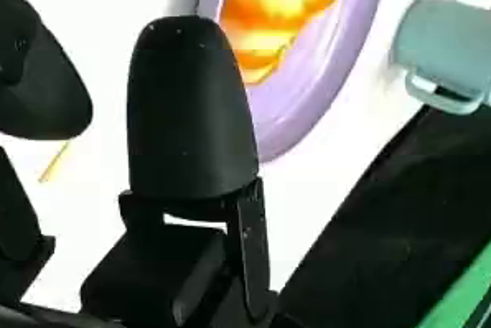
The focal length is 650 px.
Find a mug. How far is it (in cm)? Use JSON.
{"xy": [467, 50], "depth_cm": 53.4}
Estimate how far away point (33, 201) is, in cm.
30.6
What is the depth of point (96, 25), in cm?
28.8
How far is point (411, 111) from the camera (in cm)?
69.2
